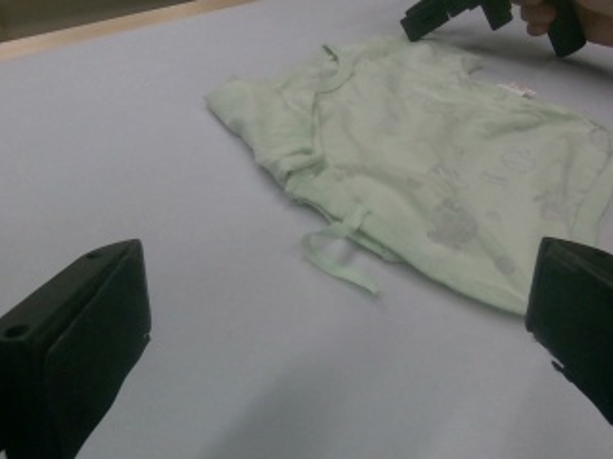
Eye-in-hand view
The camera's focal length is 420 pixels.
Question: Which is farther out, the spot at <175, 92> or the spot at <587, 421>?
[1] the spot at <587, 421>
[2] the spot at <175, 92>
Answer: 2

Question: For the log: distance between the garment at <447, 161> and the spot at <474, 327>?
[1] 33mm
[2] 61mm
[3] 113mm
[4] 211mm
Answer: 3

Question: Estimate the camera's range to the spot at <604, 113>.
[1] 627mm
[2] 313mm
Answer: 2

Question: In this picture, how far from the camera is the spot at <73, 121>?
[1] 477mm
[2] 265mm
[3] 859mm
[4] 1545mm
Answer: 2

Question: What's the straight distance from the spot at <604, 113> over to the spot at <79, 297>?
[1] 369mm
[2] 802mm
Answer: 1

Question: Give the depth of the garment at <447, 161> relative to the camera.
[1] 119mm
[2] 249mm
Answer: 2

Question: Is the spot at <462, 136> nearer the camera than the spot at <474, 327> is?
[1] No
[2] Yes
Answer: 1

